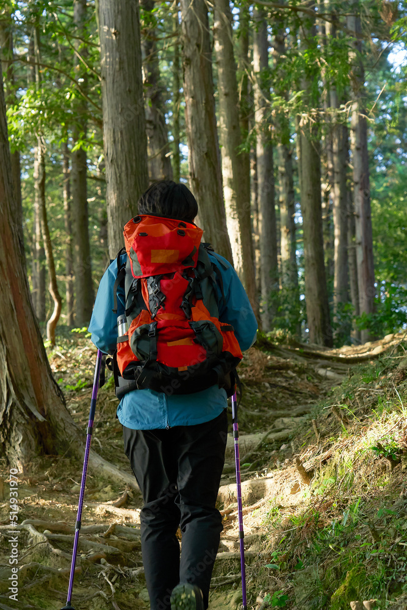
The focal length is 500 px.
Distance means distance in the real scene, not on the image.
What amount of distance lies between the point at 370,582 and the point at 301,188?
1139cm

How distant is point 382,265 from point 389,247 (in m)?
7.83

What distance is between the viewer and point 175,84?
43.3ft

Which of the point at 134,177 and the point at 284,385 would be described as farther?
the point at 284,385

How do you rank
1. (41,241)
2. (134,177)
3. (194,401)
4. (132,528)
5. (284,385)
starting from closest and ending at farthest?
(194,401), (132,528), (134,177), (284,385), (41,241)

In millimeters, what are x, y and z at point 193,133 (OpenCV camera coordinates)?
(-156, -2727, 7965)

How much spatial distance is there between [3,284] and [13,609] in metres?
2.64

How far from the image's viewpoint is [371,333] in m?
12.8

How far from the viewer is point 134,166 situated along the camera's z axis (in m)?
6.30

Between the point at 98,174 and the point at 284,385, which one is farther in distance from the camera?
the point at 98,174

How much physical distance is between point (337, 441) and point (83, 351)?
6.42 meters

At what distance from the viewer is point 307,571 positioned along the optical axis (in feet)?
8.95

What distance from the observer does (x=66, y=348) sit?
1016 centimetres

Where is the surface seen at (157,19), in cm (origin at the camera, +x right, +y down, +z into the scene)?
(-95, -592, 1036)

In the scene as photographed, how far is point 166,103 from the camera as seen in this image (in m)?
22.1

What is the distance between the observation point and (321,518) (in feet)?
9.98

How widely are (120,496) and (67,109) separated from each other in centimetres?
812

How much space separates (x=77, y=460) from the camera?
15.5ft

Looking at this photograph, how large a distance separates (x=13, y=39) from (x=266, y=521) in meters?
16.8

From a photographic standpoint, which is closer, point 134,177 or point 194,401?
point 194,401

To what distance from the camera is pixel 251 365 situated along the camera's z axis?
25.3 feet

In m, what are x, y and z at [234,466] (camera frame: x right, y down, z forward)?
(0.31, 1.66, 5.12)

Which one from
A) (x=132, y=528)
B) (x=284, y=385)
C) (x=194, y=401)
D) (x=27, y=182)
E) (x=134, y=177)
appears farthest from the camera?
(x=27, y=182)
